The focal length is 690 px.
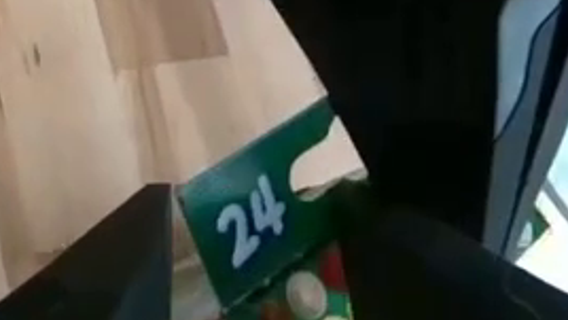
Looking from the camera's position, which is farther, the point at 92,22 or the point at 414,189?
the point at 92,22

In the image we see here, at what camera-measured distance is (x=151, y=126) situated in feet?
0.66

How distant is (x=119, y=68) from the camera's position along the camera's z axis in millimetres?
201

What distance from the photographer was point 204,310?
0.10 metres

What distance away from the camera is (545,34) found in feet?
0.32

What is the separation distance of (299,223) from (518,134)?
0.112 feet

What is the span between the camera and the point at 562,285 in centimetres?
27.7

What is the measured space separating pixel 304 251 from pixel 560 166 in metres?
0.22

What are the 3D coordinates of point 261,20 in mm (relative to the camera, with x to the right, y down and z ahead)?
(-8, -49, 235)

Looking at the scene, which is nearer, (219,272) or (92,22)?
(219,272)

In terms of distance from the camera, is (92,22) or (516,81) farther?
(92,22)

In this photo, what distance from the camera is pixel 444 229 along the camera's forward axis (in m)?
0.09

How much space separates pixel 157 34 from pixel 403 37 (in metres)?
0.13

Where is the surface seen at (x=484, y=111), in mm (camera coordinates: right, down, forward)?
(27, -7, 99)

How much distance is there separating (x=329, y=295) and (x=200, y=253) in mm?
22

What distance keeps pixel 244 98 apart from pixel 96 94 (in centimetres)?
5.0

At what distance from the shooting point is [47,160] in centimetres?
18.2

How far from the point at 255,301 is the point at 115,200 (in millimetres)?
99

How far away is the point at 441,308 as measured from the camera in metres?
0.08

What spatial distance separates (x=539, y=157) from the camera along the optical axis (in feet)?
0.36

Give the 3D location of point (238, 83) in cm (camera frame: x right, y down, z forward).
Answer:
(-1.5, -2.5, 22.3)
